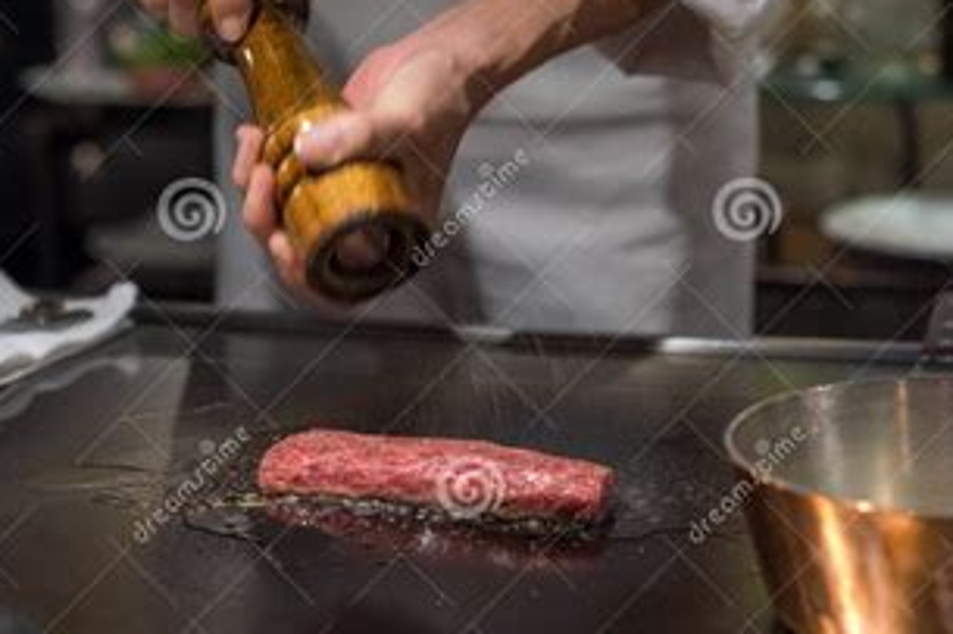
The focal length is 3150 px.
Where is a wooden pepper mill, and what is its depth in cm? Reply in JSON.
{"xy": [289, 117], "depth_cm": 145.9}
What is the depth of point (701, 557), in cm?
139.3
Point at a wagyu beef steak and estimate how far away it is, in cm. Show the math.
Pixel: (439, 476)
Endpoints: (260, 460), (607, 495)
Apparent span = sqrt((607 - 260)**2 + (495 - 460)**2) = 349 px
Real span ~ 16.0 cm
Distance = focal length * real span / apparent span = 3150 * 16.0 / 349 = 144.4 cm
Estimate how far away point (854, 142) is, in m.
2.766
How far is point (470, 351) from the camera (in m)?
1.696
